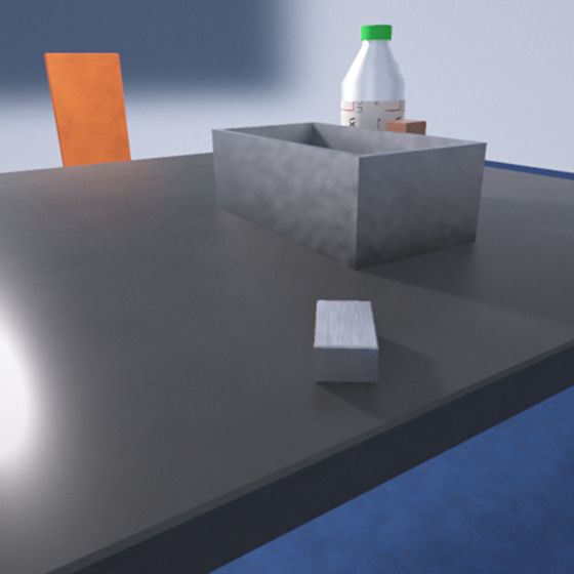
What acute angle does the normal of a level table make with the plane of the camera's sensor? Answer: 22 deg
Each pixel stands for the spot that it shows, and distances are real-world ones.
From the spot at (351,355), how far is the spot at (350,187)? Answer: 15.8 centimeters
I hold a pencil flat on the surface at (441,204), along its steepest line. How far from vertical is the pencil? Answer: 0 deg
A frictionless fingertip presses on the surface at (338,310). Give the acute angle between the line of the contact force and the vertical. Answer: 0 deg
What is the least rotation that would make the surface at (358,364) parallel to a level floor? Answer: 90 deg
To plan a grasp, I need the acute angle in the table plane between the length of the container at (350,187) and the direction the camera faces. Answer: 31 deg
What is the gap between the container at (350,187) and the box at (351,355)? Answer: 9.5 centimeters
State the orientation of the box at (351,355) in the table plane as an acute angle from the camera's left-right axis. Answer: 86 deg
